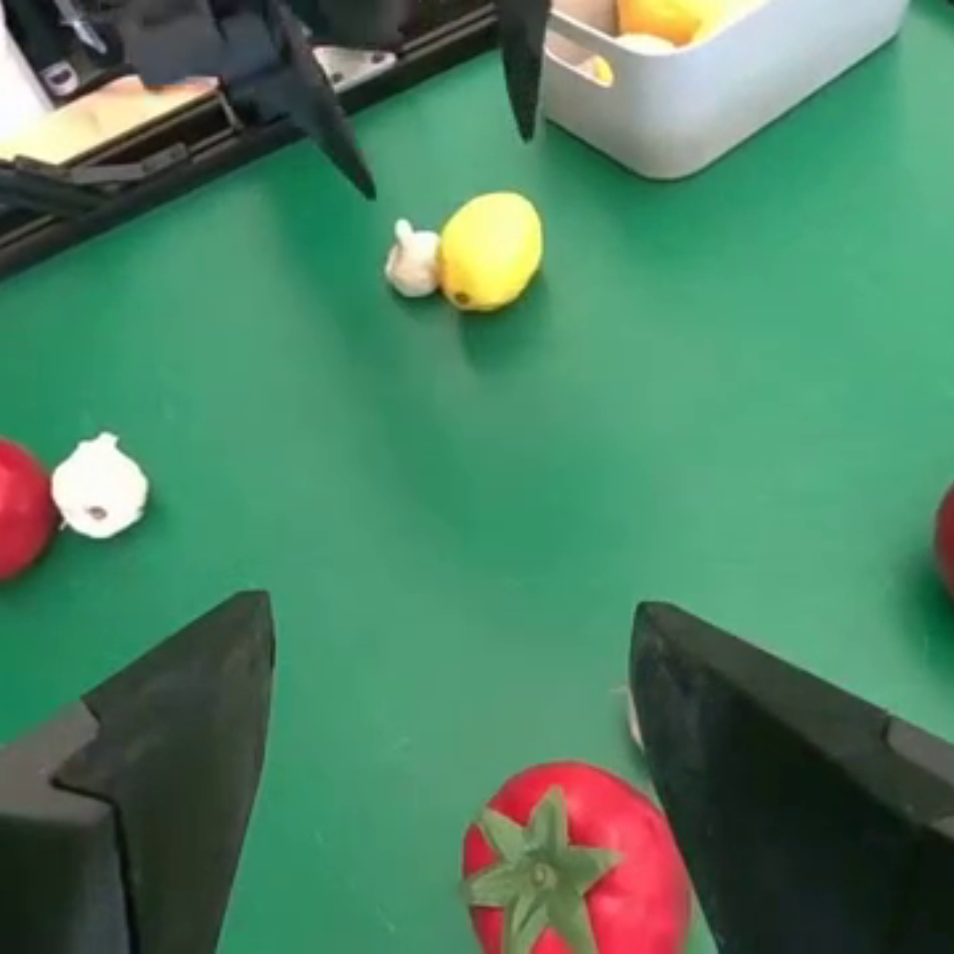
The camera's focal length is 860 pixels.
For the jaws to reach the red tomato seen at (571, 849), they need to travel 4.3 centimeters right, 12.4 centimeters down and 9.2 centimeters forward.
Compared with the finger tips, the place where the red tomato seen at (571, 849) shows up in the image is lower.
